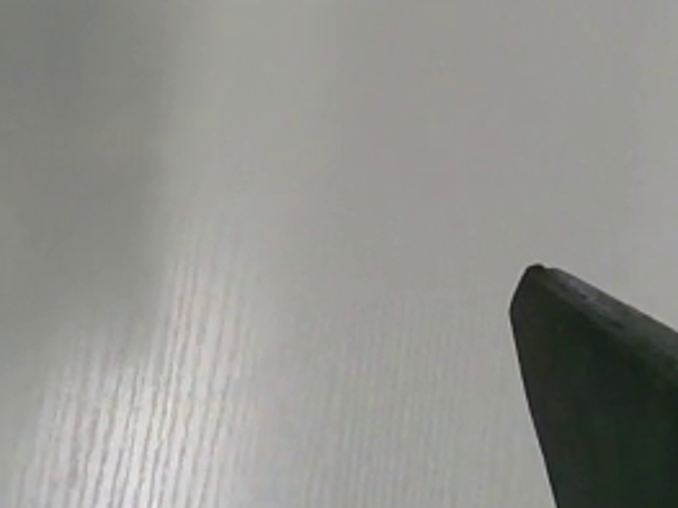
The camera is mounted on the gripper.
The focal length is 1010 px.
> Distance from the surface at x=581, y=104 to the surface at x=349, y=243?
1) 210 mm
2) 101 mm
2)
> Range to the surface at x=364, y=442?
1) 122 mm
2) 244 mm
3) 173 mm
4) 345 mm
4)
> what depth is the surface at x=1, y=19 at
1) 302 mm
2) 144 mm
1)
